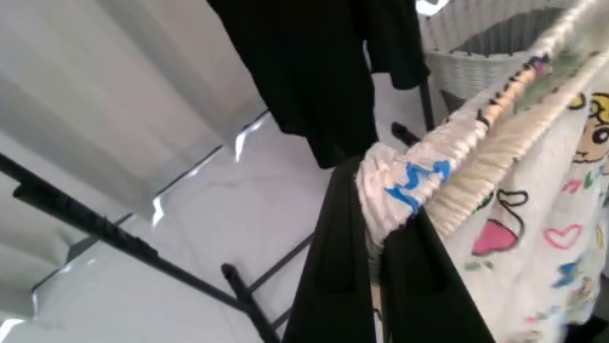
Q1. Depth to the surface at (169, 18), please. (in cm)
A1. 124.3 centimeters

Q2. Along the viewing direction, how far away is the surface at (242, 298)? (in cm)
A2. 115.9 centimeters

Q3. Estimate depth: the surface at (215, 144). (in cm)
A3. 156.1 centimeters

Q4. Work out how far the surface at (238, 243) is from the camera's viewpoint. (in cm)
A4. 131.1 centimeters

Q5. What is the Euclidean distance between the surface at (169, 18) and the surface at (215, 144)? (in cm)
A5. 48.9 centimeters

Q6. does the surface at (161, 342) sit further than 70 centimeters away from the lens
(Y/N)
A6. Y

